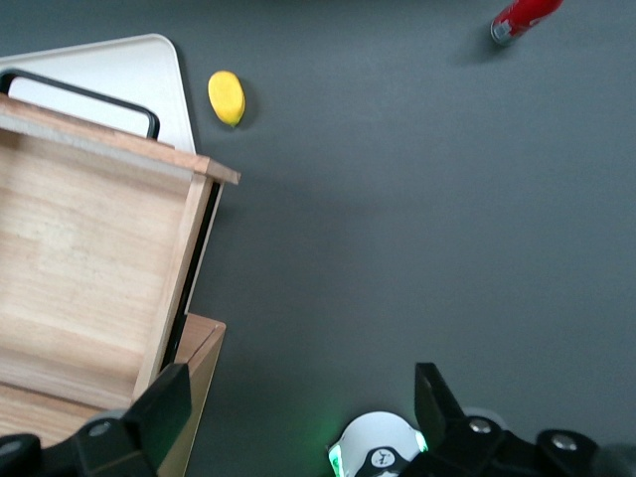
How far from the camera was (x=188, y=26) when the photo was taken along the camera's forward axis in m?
0.627

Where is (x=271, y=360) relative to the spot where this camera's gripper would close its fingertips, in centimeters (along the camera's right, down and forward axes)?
(-8.4, 17.0, 54.6)

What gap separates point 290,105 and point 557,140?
472mm

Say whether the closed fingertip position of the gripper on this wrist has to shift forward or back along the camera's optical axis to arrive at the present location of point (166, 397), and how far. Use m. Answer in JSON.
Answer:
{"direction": "back", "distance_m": 0.033}

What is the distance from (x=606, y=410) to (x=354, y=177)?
0.665 metres

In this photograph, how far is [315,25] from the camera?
2.077 feet

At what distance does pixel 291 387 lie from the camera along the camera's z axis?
2.327ft

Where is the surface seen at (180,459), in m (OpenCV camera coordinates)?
(-0.241, 0.373, 0.641)

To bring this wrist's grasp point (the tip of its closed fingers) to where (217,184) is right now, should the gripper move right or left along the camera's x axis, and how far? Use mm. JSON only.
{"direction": "left", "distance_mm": 84}

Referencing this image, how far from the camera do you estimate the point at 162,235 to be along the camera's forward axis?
1.247 feet

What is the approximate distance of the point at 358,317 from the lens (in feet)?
2.285

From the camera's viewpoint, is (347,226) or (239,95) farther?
(347,226)

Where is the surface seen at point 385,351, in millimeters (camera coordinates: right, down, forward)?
(115, 208, 706)

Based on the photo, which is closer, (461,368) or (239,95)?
(239,95)

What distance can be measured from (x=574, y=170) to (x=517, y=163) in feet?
0.350

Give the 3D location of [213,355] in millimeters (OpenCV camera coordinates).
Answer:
(-181, 193, 632)

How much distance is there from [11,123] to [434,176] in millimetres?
577

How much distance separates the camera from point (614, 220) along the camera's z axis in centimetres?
68.9

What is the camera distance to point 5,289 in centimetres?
38.9

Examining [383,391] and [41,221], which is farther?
[383,391]

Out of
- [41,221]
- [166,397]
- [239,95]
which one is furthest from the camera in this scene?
[239,95]

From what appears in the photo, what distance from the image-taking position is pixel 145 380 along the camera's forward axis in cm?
32.4

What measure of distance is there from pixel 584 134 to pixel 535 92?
4.62 inches

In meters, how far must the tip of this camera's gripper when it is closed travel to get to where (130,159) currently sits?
0.225

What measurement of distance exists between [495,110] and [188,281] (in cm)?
58.4

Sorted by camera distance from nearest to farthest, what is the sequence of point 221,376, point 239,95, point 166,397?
point 166,397 → point 239,95 → point 221,376

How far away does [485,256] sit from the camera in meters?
0.689
